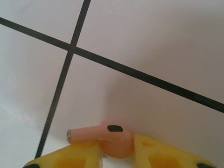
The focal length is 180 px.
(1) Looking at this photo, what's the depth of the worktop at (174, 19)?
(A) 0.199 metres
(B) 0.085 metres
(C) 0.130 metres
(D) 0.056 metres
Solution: (B)
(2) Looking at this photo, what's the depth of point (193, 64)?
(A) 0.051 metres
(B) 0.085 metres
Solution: (B)
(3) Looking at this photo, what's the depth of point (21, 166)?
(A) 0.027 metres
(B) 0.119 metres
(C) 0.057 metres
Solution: (B)
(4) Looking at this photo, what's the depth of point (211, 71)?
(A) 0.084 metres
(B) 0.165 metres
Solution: (A)
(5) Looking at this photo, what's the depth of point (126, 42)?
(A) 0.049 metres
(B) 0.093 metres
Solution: (B)
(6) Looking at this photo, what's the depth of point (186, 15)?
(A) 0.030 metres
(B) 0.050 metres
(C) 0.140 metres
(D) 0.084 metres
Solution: (D)
